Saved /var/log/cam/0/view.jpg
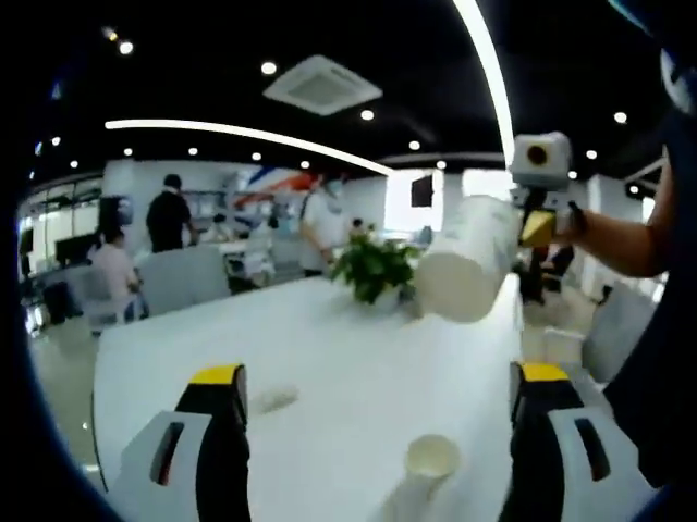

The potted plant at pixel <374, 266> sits 31 in from the camera.
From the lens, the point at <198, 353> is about 20 in away.
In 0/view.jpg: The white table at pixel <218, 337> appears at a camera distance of 24 in.
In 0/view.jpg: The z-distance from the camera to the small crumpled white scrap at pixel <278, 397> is 16 in.
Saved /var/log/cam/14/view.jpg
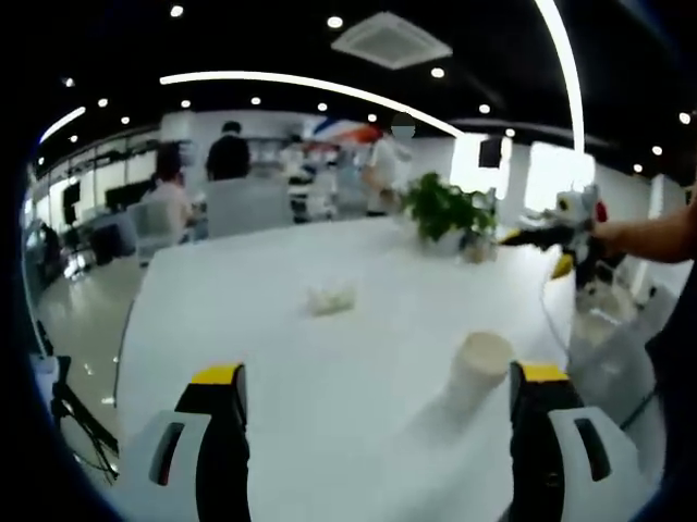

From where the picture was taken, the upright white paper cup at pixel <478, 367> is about 9 in away.
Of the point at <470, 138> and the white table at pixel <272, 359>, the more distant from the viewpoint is the point at <470, 138>.
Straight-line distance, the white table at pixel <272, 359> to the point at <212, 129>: 203 in.
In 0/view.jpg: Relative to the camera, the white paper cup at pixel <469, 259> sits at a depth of 5 in.
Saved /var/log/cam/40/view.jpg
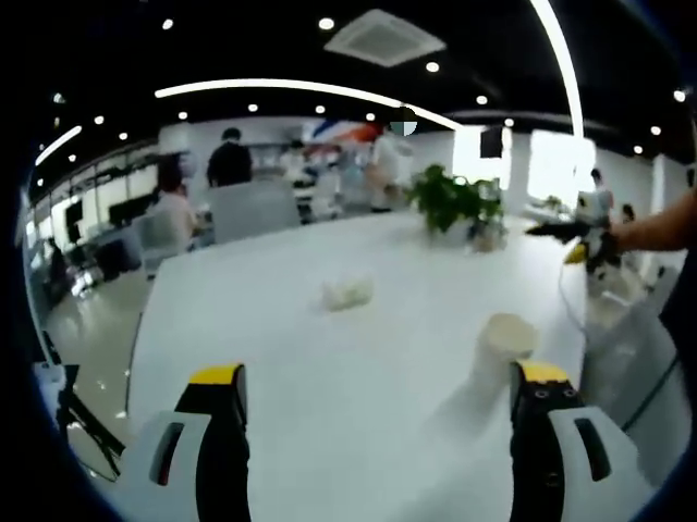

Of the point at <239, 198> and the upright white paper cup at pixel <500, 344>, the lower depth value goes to the upright white paper cup at pixel <500, 344>.
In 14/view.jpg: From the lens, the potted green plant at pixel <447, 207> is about 30 in away.
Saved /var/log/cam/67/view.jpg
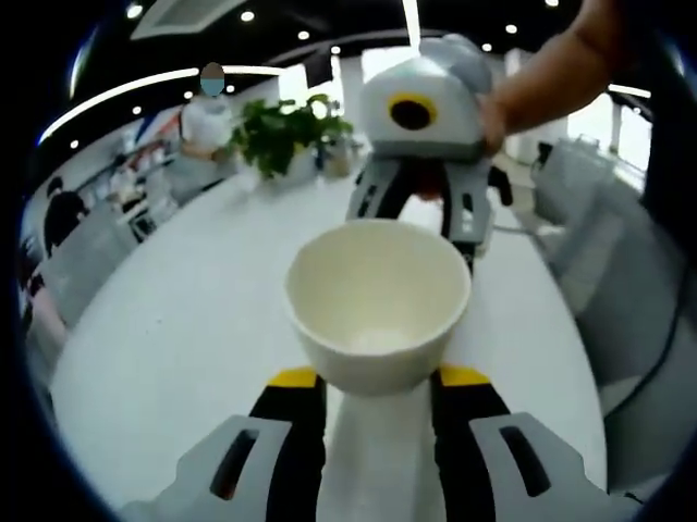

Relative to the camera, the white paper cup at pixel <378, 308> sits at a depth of 5 in.
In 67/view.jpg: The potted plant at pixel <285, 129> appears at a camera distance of 19 in.
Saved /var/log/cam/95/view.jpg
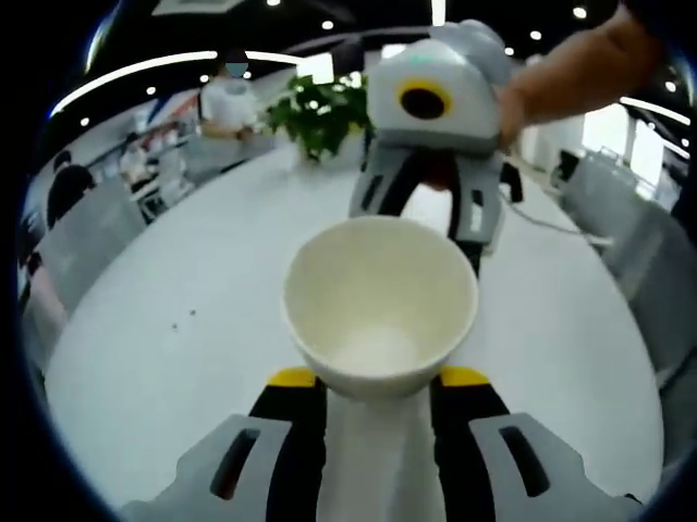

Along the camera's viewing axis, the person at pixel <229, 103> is 34 in out.
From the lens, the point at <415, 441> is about 5 in away.
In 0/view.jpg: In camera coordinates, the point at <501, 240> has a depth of 5 in.
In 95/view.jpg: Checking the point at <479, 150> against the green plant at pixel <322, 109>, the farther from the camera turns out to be the green plant at pixel <322, 109>.
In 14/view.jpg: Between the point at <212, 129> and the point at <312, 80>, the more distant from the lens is the point at <212, 129>.
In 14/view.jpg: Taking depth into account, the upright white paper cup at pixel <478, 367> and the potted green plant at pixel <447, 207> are 26 in apart.
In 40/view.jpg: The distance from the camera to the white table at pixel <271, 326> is 16 in.
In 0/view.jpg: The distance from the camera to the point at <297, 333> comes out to 28 in.
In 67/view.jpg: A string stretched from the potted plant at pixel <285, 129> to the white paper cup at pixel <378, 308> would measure 22 in.
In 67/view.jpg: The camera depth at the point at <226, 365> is 8 in.
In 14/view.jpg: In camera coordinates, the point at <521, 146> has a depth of 163 in.
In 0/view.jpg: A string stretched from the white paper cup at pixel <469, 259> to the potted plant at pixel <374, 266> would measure 27 in.
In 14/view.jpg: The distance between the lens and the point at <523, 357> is 14 in.
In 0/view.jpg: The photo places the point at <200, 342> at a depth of 22 in.
